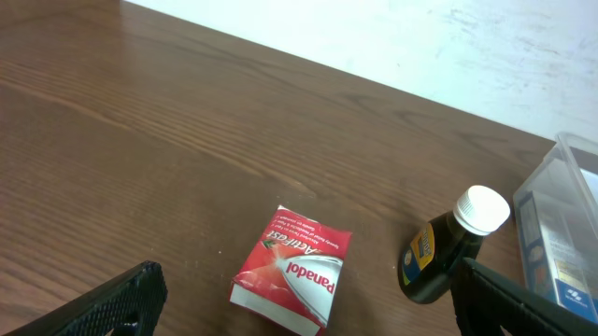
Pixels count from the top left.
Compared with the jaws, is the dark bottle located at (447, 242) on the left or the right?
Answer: right
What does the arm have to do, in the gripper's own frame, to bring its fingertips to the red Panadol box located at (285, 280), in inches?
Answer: left: 0.4 inches, down: 3.8 inches, forward: 3.5 inches
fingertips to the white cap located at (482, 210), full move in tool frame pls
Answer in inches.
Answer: right: 4.8 inches, down: 1.7 inches, forward: 3.9 inches
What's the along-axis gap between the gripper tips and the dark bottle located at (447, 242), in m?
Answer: about 0.106 metres
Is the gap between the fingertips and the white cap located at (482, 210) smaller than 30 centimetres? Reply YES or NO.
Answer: YES
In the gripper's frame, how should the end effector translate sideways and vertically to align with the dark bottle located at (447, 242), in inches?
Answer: right: 4.3 inches, down: 3.0 inches
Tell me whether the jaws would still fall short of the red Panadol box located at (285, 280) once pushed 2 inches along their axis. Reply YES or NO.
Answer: YES
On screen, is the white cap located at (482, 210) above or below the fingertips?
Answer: above
